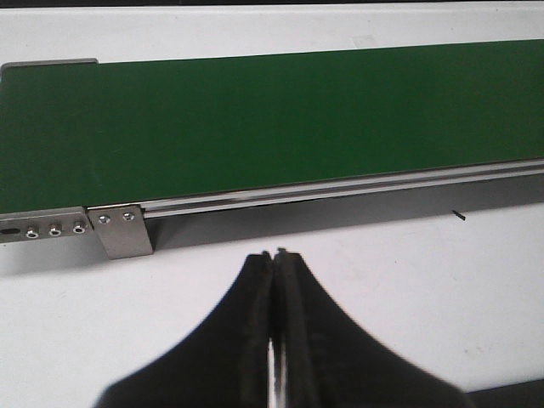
The point at [529, 225] appears at a camera distance of 0.39 m.
Of the point at [189, 230] and the point at [350, 342], the one sitting further away is the point at [189, 230].
Between the point at [48, 382] and the point at [130, 393], the lens is nearest to the point at [130, 393].
From where the picture was taken, the point at [246, 248] is about 0.35 m away.
Measured point to point, the point at [320, 172] and the point at [529, 225] are 0.22 m apart.
The point at [320, 172] is at a depth of 0.31 m.
